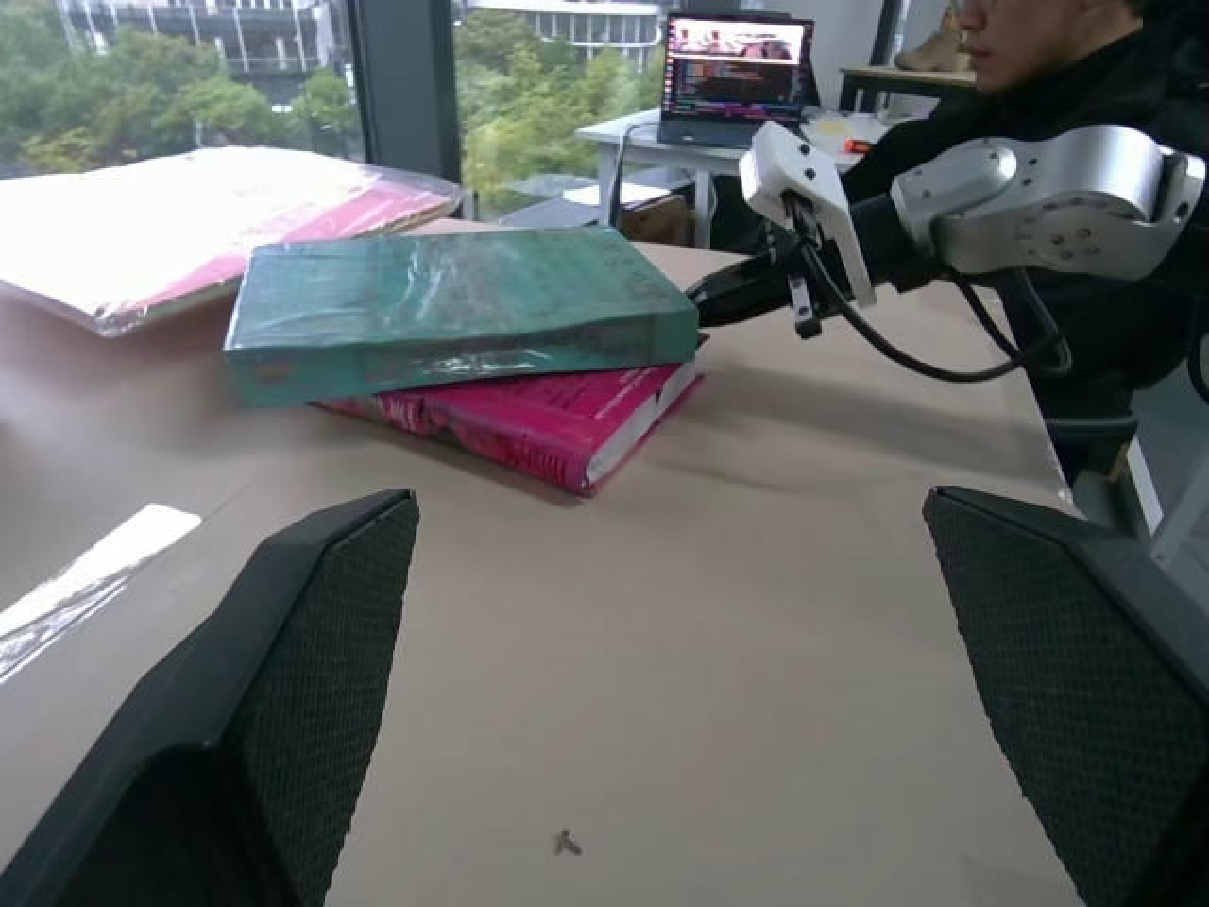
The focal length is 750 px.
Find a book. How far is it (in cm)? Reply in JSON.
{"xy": [391, 312], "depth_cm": 37.9}
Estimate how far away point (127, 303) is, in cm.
39.5
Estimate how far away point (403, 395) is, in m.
0.369
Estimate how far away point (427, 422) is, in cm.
36.8
